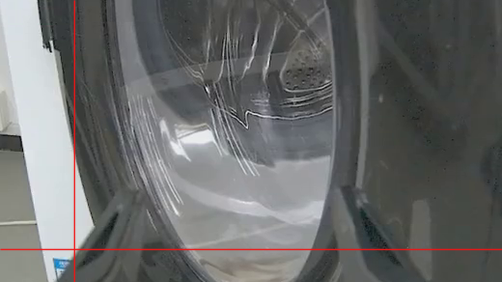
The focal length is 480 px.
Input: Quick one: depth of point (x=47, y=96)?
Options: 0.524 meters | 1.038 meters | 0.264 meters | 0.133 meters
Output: 0.524 meters
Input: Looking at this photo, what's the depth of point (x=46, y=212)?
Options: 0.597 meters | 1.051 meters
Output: 0.597 meters
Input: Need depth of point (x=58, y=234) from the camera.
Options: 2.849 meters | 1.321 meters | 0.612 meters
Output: 0.612 meters
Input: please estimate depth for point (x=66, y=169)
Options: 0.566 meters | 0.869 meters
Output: 0.566 meters
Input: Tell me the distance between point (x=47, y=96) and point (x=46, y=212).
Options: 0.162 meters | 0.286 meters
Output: 0.162 meters
